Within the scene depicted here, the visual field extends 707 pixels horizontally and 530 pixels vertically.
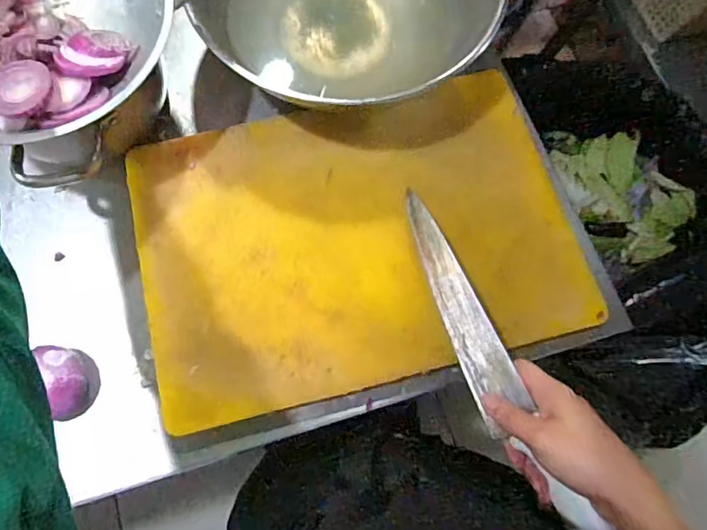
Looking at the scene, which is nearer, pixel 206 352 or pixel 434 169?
pixel 206 352

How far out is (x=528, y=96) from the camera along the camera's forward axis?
124.3 centimetres

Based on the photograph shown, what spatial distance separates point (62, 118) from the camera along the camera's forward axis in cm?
42.6

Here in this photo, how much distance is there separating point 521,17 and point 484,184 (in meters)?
1.333

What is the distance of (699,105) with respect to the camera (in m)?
1.045

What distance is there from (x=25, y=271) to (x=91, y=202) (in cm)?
10.0

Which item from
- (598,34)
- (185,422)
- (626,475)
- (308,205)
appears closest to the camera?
(626,475)

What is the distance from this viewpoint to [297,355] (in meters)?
0.520

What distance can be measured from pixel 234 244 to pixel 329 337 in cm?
13.4

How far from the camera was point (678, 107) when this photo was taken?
106.6 cm

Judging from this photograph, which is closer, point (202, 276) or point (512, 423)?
point (512, 423)

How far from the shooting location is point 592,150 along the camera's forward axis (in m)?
1.123

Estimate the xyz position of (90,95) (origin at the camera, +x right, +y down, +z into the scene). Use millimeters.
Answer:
(-247, -158, 439)

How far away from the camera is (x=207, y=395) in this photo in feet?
1.622

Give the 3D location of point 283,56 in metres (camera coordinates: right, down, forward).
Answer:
(-0.085, -0.249, 0.579)

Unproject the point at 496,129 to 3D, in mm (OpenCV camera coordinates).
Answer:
(160, -159, 596)

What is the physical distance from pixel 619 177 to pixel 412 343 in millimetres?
784

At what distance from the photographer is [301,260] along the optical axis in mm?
537

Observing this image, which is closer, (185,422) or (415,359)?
(185,422)

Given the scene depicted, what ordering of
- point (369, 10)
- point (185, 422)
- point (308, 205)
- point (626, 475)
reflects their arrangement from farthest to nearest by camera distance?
point (369, 10)
point (308, 205)
point (185, 422)
point (626, 475)

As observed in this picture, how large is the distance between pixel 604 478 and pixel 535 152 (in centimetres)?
33.8

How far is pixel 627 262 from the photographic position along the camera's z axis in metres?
1.116

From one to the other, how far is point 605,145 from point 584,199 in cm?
12.1
